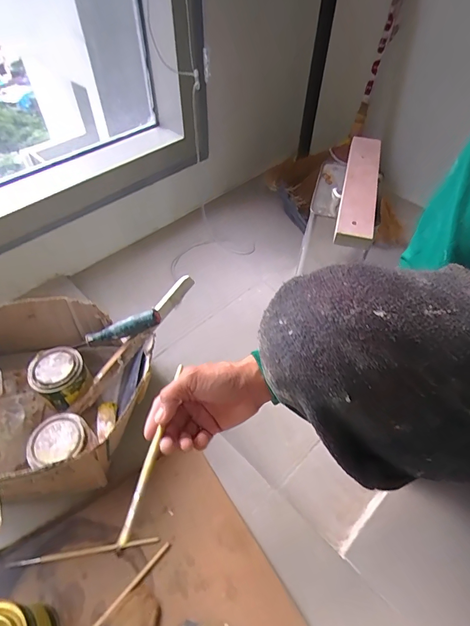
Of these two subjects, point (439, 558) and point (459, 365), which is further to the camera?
point (439, 558)

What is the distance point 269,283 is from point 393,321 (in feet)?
1.989

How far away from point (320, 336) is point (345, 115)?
3.140 ft

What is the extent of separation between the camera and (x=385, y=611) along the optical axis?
429 mm

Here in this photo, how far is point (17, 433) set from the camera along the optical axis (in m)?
0.469

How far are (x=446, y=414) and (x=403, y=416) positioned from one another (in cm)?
2.6

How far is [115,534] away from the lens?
46.1 cm

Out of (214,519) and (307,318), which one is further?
(214,519)

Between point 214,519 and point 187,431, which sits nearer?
point 187,431

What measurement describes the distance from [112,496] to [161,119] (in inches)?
33.05

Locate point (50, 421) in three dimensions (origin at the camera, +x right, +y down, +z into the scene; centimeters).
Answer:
(-23.5, 13.8, 46.4)

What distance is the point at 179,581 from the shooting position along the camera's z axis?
0.429 metres

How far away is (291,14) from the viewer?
1.125 m

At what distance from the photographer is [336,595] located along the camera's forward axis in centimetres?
43.0

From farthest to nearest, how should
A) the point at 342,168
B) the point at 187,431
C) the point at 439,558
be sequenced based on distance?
1. the point at 342,168
2. the point at 439,558
3. the point at 187,431

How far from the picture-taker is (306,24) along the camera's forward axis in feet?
3.958

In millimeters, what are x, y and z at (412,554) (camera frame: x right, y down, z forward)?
(225, 307, 464)

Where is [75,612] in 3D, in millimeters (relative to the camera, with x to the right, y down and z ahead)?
(-178, 334, 407)

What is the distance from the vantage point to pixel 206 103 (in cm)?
84.9

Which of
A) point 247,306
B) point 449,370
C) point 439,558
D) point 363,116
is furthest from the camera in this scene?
point 363,116

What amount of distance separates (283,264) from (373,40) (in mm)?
564

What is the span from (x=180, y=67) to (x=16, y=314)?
657mm

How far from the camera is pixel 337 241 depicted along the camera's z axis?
0.504 metres
